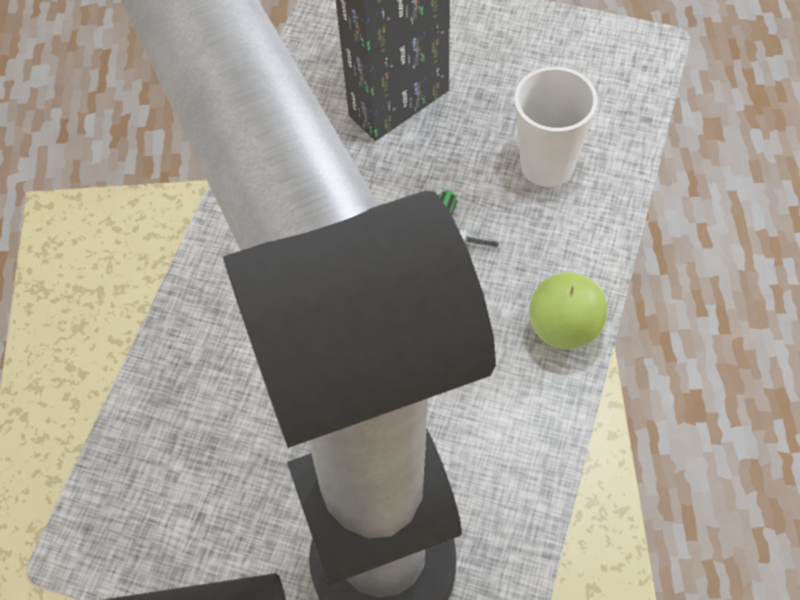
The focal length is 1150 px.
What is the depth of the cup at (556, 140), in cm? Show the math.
Physical size ≈ 10.3 cm
Opposite edges: (556, 67), (556, 185)
Apparent size = 185 − 67 = 118 px
Depth = focal length × physical size ÷ apparent size = 1150 × 10.3 ÷ 118 = 100.4 cm
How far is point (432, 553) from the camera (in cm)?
81.7
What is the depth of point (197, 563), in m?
0.85
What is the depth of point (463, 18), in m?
1.11
